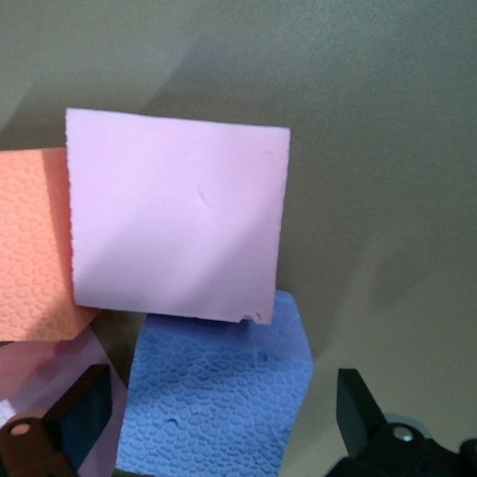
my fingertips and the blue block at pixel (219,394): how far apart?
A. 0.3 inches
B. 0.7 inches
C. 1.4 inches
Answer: C. 1.4 inches
